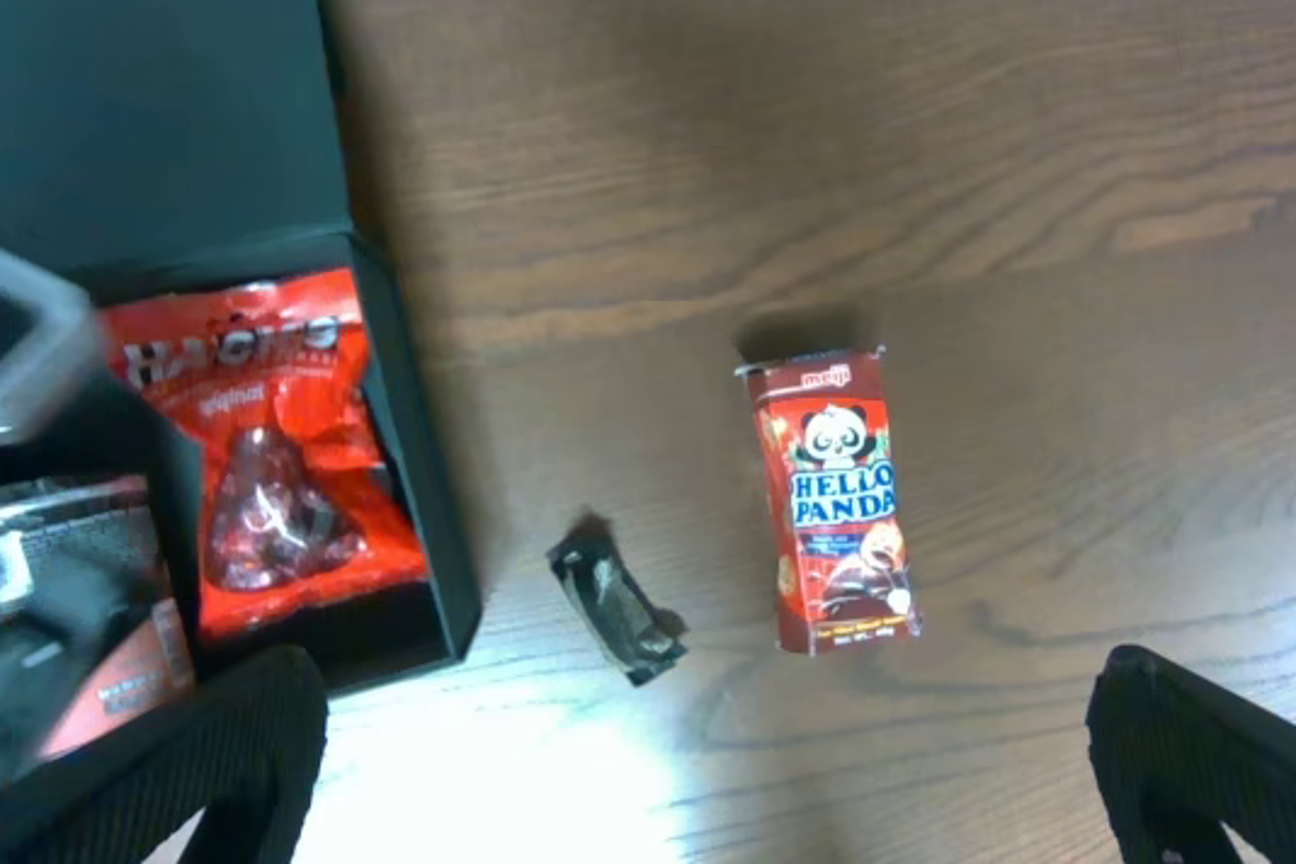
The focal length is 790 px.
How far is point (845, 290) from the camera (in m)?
0.431
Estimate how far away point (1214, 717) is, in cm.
7.5
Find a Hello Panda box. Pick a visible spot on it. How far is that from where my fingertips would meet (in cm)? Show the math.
Where the fingertips would meet: at (702, 712), depth ~ 9.5 cm
Hello Panda box: at (821, 413), depth ~ 37.5 cm
Ahead = object depth - fingertip depth = 37.5 - 9.5 = 28.0 cm
Right of the fingertips ~ 5.6 cm
Down from the fingertips ~ -3.9 cm
Straight-line distance = sqrt(ahead**2 + right**2 + down**2) = sqrt(28.0**2 + 5.6**2 + (-3.9)**2) = 28.8 cm
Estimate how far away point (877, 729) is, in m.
0.433
